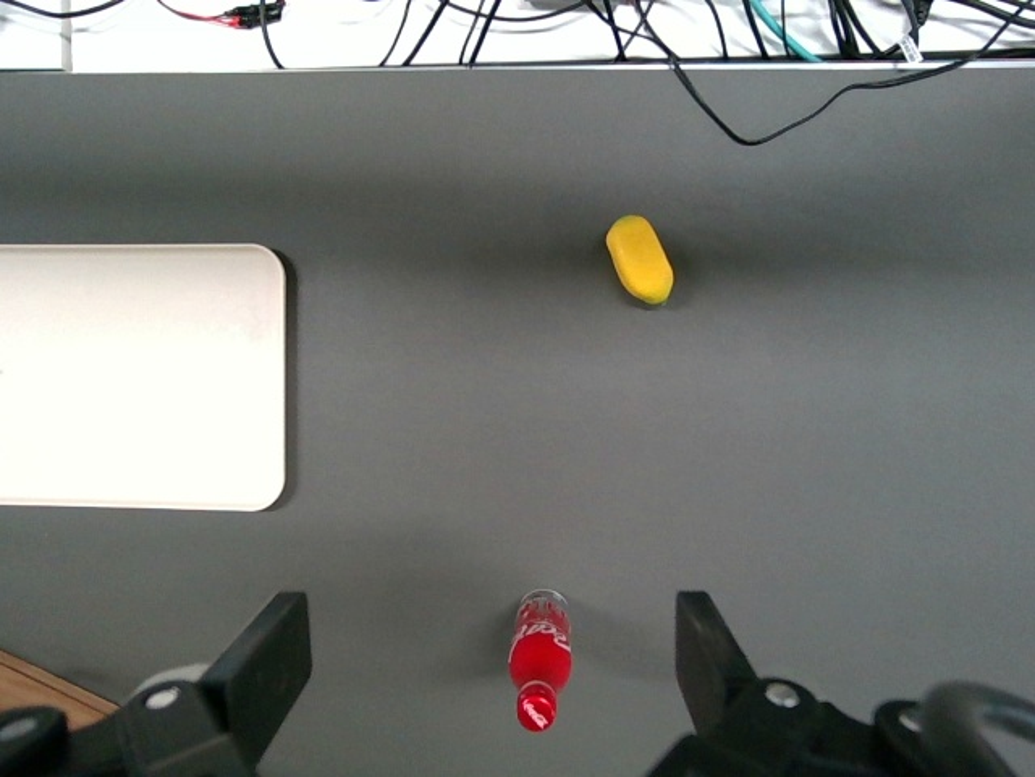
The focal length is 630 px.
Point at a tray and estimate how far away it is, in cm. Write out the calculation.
Pixel: (138, 377)
Endpoints: (143, 245), (143, 507)
Span in the image = 507 - 245 = 262 px
Actual span ≈ 26.9 cm
Depth = focal length × actual span / span in the image = 630 × 26.9 / 262 = 64.7 cm
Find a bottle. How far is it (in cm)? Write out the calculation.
Pixel: (542, 656)
Endpoints: (508, 660), (573, 660)
Span in the image = 573 - 508 = 65 px
Actual span ≈ 5.3 cm
Depth = focal length × actual span / span in the image = 630 × 5.3 / 65 = 51.4 cm
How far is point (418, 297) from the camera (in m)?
0.619
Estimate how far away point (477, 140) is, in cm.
61.3
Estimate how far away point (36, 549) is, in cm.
64.6
